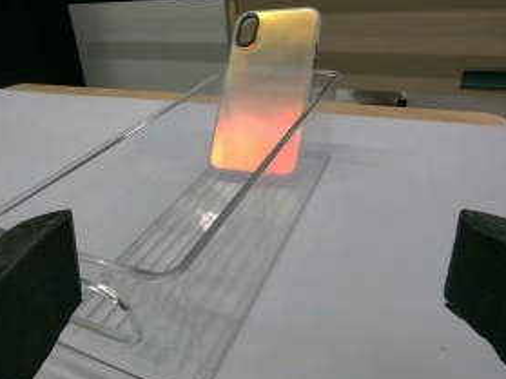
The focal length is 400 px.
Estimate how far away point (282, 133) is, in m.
0.311
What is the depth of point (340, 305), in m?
0.204
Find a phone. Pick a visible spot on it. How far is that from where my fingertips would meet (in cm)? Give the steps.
Where the fingertips would meet: at (257, 221), depth ≈ 11.2 cm
Phone: at (265, 91), depth ≈ 32.1 cm
Ahead = object depth - fingertip depth = 32.1 - 11.2 = 20.9 cm
Right of the fingertips ≈ 2.4 cm
Down from the fingertips ≈ -9.4 cm
Total distance = sqrt(ahead^2 + right^2 + down^2) = sqrt(20.9^2 + 2.4^2 + (-9.4)^2) = 23.0 cm
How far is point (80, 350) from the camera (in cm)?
18.7
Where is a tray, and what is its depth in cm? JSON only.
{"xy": [115, 269], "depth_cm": 13.1}
